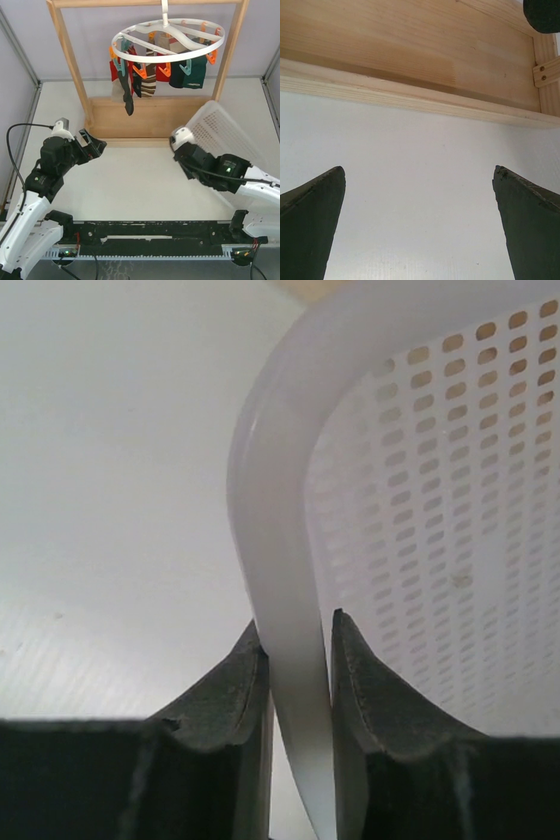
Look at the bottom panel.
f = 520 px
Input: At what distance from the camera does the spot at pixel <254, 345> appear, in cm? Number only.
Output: 31.2
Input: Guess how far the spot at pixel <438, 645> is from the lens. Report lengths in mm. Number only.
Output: 251
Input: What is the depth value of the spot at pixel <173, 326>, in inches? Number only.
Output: 12.0
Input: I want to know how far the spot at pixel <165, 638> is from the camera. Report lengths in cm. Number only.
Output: 31.7
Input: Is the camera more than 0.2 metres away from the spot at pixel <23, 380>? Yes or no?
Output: yes
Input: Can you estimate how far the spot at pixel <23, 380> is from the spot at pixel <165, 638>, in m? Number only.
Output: 0.167
